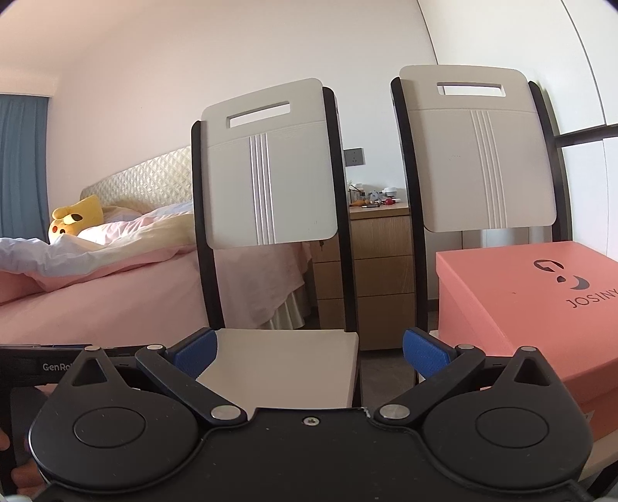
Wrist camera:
Tell me the distance between the spot at (157, 134) and the coral shoebox located at (533, 305). I need it in mm.
1951
How far does the camera sit from the spot at (362, 268) in mm?
1008
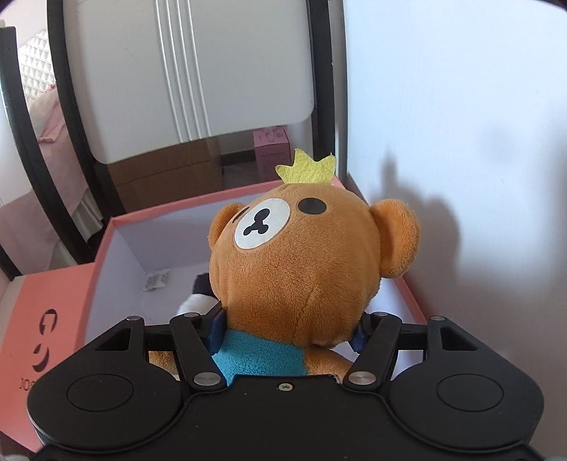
Tell me the distance between the small printed packet located at (156, 279) and the bear located at (301, 262). I need it in mm.
323
How far does the camera sit from the small printed packet located at (156, 279) in mm?
346
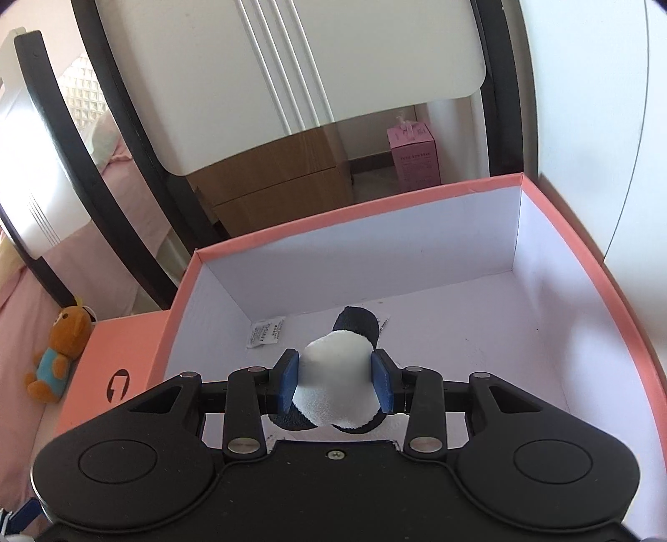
Tell me the distance between the open pink box located at (555, 234) and the black-and-white plush located at (338, 375). I need it in mm.
176
How far does the camera sit from the spot at (527, 264) in mm?
238
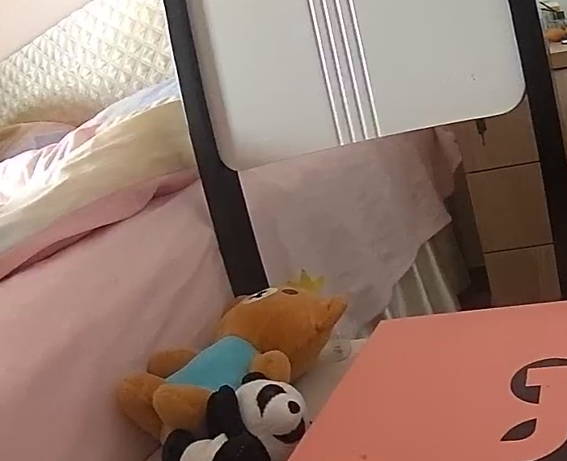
Tell me the distance between the bear located at (229, 362) and the coral box lid located at (504, 427). I need it in mm.
223
How far does the camera sit from the spot at (311, 369) in mm?
523
